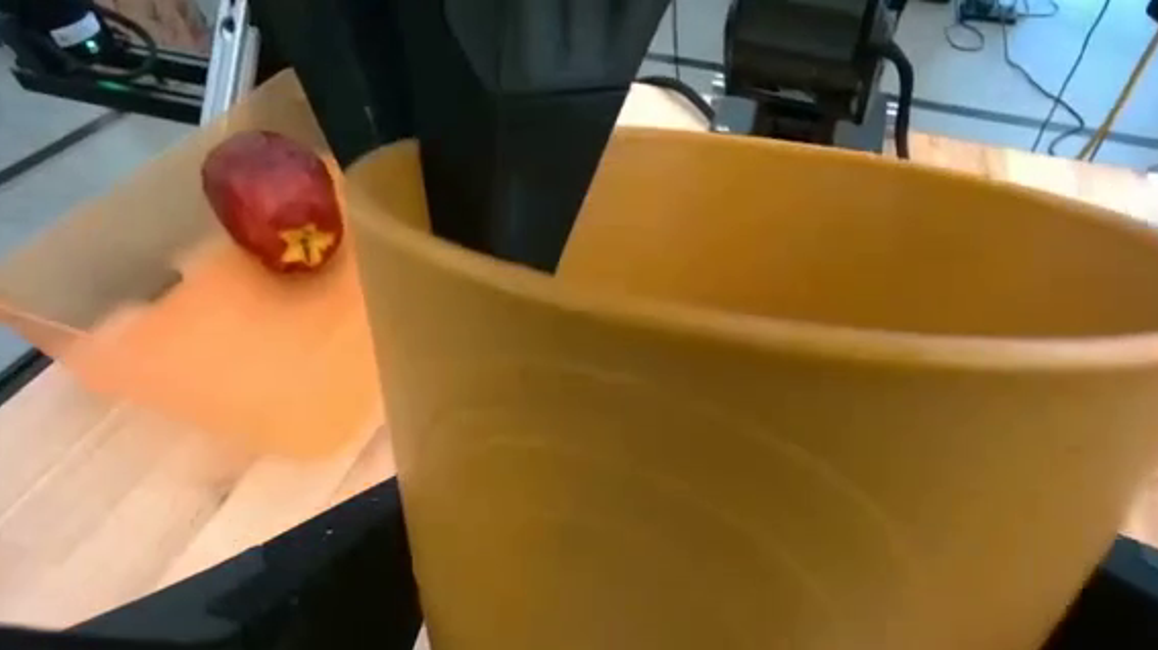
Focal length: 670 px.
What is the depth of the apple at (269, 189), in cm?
38.5
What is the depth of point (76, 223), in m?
0.34
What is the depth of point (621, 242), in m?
0.10
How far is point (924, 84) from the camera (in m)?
2.38
